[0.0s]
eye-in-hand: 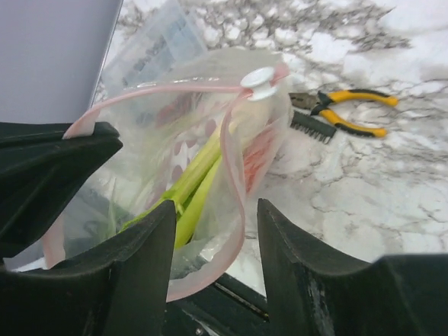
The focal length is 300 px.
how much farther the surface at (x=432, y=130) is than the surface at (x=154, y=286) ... 0.241 metres
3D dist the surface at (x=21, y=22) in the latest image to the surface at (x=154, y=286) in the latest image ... 0.635 metres
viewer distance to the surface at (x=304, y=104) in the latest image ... 0.410 metres
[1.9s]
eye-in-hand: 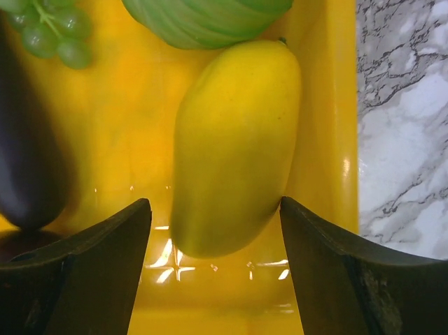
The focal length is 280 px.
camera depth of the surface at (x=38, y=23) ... 0.159 metres
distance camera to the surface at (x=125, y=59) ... 0.176 metres
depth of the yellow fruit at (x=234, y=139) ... 0.104 metres
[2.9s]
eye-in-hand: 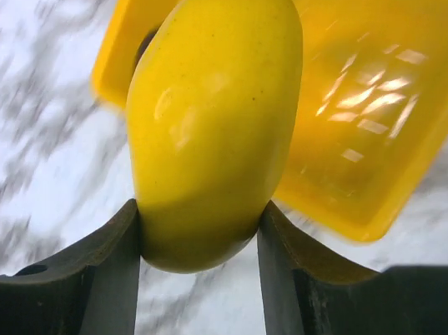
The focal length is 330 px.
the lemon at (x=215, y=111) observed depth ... 0.097 metres
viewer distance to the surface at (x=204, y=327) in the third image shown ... 0.326 metres
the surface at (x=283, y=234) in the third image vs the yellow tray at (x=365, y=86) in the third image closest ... the surface at (x=283, y=234) in the third image
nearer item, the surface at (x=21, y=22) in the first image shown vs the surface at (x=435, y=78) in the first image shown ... the surface at (x=435, y=78) in the first image shown
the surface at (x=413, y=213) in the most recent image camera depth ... 0.257 metres
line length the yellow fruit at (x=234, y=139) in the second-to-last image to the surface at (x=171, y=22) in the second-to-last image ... 0.059 metres
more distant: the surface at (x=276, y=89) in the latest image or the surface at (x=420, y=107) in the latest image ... the surface at (x=420, y=107) in the latest image
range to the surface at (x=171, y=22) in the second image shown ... 0.116 metres
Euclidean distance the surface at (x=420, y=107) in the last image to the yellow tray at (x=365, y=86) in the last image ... 0.043 metres
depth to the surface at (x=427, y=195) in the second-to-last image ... 0.175 metres
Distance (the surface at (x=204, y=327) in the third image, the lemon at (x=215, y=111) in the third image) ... 0.289 metres
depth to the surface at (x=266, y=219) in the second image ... 0.134 metres
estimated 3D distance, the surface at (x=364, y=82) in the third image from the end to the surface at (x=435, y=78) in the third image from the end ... 0.077 metres
